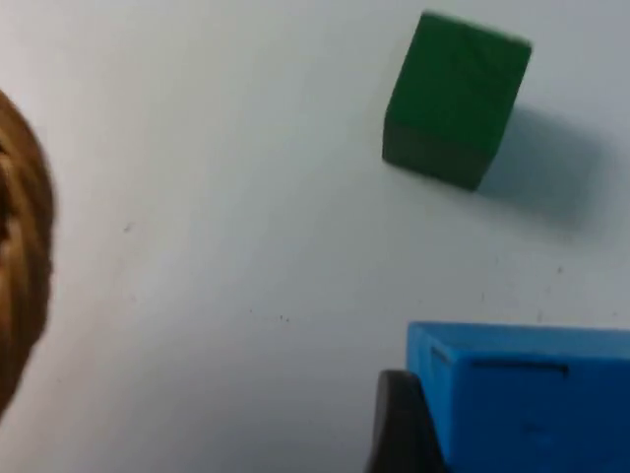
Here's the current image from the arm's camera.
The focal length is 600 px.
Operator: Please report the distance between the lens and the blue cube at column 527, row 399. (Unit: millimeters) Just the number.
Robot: 91
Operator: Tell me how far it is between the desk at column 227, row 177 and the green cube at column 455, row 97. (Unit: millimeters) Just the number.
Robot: 120
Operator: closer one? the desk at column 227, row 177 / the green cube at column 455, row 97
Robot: green cube
